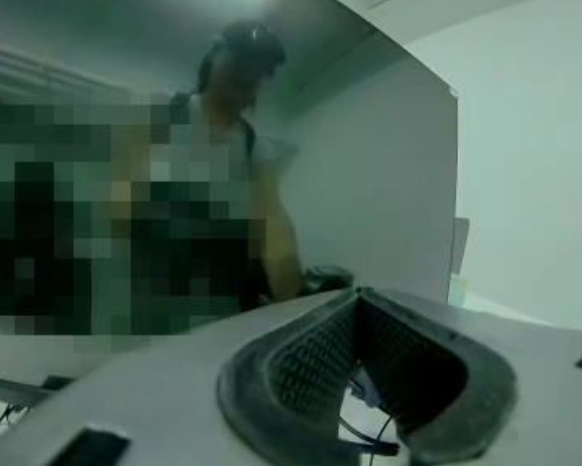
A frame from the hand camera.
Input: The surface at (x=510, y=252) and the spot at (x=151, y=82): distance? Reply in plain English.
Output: Best guess: 162.0 centimetres.
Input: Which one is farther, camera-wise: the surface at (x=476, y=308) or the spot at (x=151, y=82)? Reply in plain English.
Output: The surface at (x=476, y=308), by depth.
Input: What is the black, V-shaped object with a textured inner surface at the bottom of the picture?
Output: A pair of gripper fingers
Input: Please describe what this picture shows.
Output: The picture shows black textured gripper fingers in front of a large, glossy grey panel in which a partly pixelated person appears to be reflected, with a pale wall to the right.
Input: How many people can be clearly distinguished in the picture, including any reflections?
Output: One person can be clearly distinguished.
